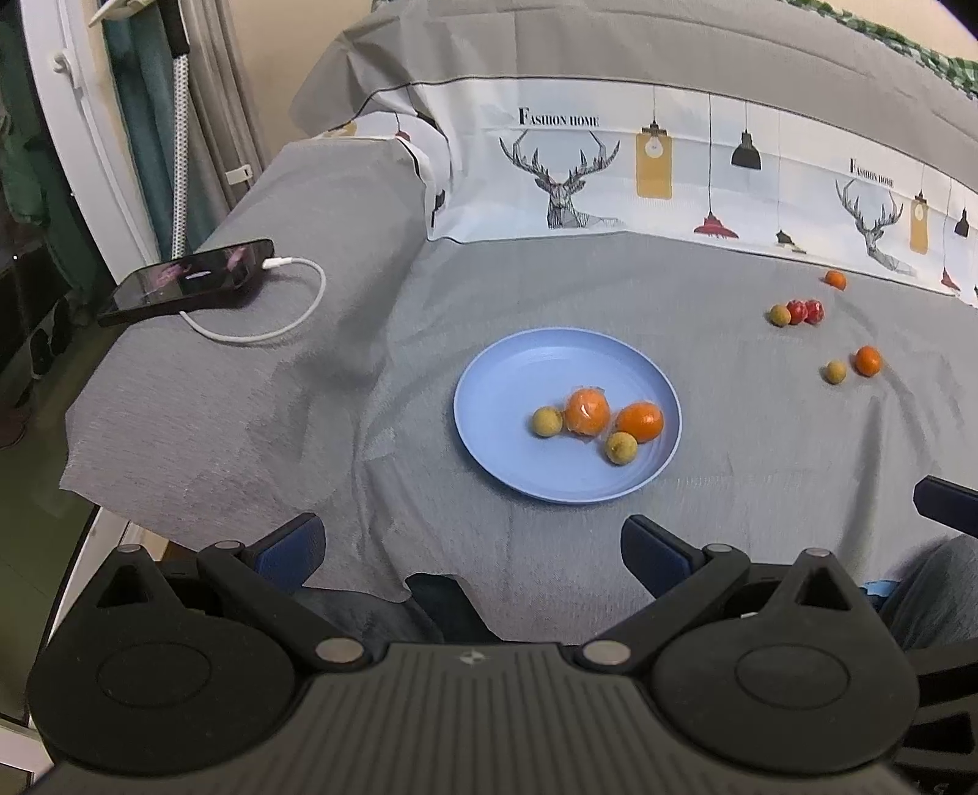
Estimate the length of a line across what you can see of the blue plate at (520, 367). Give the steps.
Physical size ≈ 19.8 cm
Edges: (453, 406), (681, 426)
Apparent size = √((681 - 453)² + (426 - 406)²) = 229 px
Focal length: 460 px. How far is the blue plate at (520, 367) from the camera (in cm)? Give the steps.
Depth = focal length · physical size / apparent size = 460 · 19.8 / 229 = 39.8 cm
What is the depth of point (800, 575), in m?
0.073
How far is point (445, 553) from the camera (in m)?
0.327
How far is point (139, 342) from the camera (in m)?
0.265
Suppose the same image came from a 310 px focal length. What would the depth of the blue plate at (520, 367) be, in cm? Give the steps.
Depth = focal length · physical size / apparent size = 310 · 19.8 / 229 = 26.8 cm
